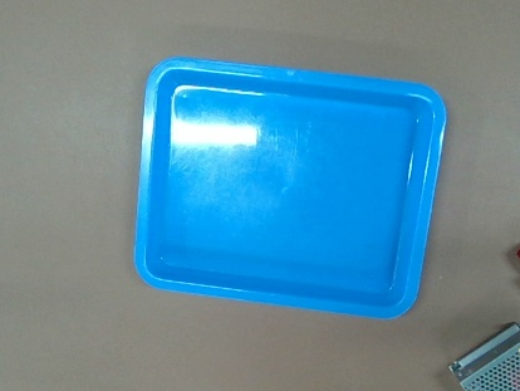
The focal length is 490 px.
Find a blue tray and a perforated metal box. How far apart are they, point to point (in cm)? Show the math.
Blue tray: pixel (288, 180), depth ≈ 57.6 cm
Perforated metal box: pixel (509, 377), depth ≈ 56.2 cm
Gap in the image plane ≈ 34.5 cm
Depth gap = 57.6 - 56.2 = 1.4 cm
Straight-line distance = √(gap in the image plane² + depth gap²) = √(34.5² + 1.4²) = 34.5 cm
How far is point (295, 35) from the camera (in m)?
0.550
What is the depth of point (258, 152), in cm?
57.2
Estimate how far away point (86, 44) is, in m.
0.563
